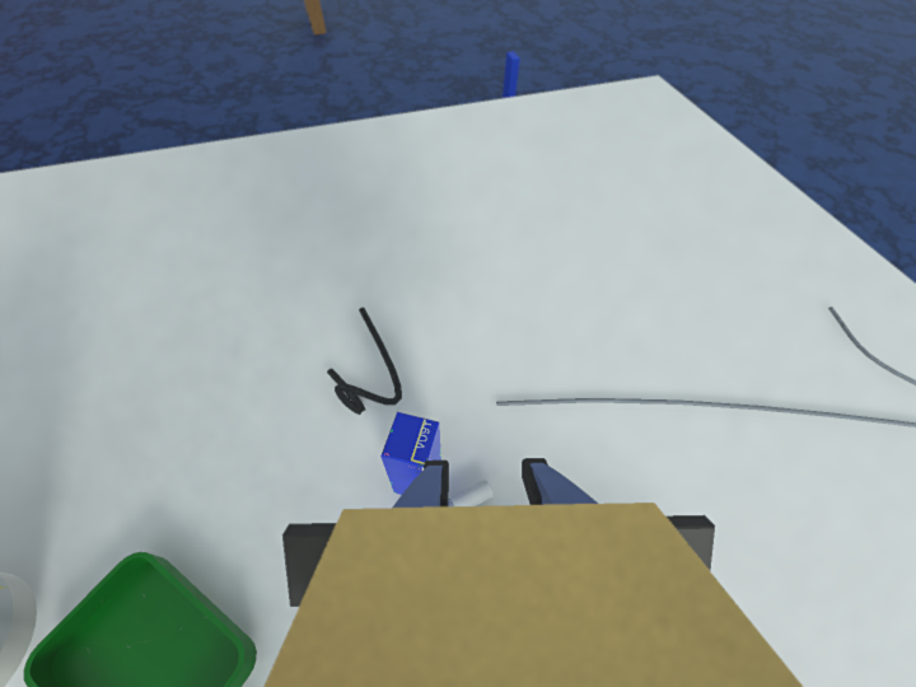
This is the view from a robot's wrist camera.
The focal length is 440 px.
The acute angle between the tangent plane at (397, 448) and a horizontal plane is 0 degrees.
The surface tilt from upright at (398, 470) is 0 degrees.
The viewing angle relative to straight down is 35 degrees.
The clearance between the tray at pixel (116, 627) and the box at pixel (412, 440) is 0.097 meters.
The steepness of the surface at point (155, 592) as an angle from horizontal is 0 degrees.
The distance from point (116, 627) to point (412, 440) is 0.176 meters.
